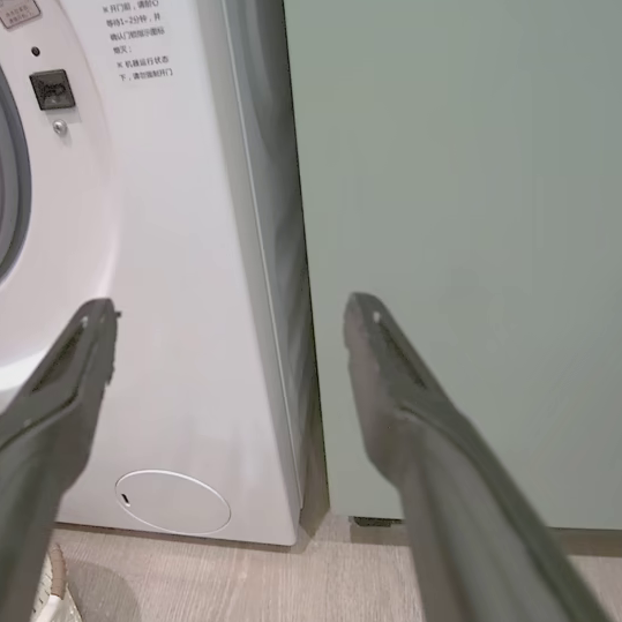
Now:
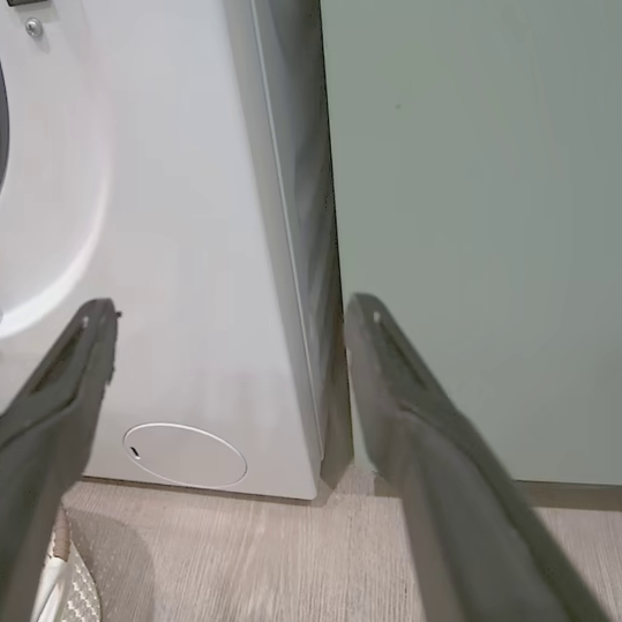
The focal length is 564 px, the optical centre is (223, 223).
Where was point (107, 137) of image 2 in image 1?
[117, 217]
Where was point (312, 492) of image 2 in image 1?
[291, 538]
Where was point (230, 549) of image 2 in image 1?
[213, 595]
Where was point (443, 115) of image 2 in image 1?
[394, 206]
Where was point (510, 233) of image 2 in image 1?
[455, 301]
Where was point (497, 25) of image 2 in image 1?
[433, 139]
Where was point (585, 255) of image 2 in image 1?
[518, 320]
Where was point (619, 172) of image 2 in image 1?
[538, 253]
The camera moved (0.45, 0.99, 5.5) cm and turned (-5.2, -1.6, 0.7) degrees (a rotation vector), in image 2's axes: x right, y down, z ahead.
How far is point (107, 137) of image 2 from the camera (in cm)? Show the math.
In image 1: (117, 217)
Lens distortion: small
Corrected for the turn = (117, 217) rotated by (5.2, 1.6, -0.7) degrees = (132, 167)
Shift in y = 167 - 137 = 30 px
Pixels from centre = 167 - 223 = -56 px
Depth = (focal length * move down - pixels from centre * move ahead) / shift = (564 * 0.99 - (-56) * 5.5) / 30 = (558.36 - (-308)) / 30 = 866.36 / 30 = 28.9 cm
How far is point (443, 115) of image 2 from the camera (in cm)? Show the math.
In image 1: (394, 206)
Lens distortion: small
Corrected for the turn = (394, 206) rotated by (5.2, 1.6, -0.7) degrees = (412, 152)
Shift in y = 152 - 115 = 37 px
Pixels from centre = 152 - 223 = -71 px
Depth = (focal length * move down - pixels from centre * move ahead) / shift = (564 * 0.99 - (-71) * 5.5) / 37 = (558.36 - (-390.5)) / 37 = 948.86 / 37 = 25.6 cm
